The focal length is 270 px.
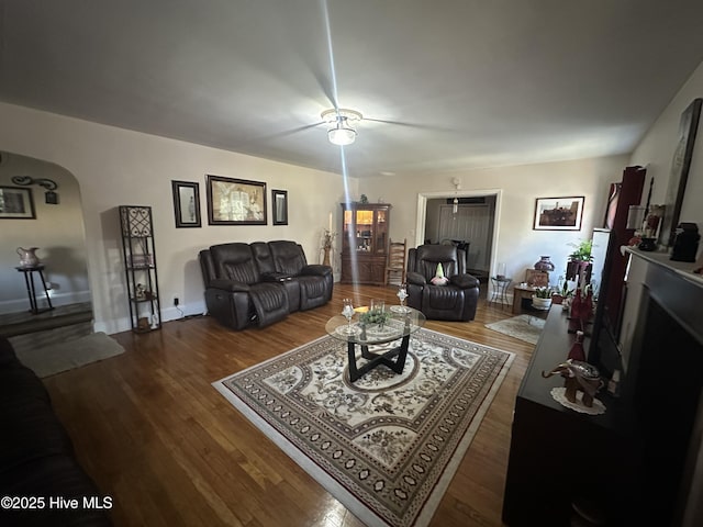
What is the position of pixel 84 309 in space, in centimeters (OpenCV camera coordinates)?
(-403, 69, 412)

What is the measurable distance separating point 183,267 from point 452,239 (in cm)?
644

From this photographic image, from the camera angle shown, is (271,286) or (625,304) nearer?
(625,304)

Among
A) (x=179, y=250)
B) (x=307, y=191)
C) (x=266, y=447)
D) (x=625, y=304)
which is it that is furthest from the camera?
(x=307, y=191)

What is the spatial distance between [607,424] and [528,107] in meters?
2.32

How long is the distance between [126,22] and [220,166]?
2755 mm

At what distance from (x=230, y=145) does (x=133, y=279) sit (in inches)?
82.4

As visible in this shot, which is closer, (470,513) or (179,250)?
(470,513)

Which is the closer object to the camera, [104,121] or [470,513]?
[470,513]

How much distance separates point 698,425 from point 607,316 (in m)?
2.14

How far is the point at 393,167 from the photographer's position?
16.6ft

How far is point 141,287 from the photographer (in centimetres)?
341

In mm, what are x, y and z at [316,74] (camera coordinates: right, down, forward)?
(-230, -1262, 1825)

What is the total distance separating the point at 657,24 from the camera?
132cm

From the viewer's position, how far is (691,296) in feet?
3.34

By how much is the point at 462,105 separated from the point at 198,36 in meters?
1.93

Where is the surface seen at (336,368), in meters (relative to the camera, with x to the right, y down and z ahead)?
(-0.14, 0.98, 2.56)

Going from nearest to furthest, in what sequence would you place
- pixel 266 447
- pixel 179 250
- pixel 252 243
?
pixel 266 447 → pixel 179 250 → pixel 252 243

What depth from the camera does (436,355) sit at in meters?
2.85

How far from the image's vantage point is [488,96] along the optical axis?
210 centimetres

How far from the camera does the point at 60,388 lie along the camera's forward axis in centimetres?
219

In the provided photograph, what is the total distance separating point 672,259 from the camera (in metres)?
1.21

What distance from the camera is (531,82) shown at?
1.88 m
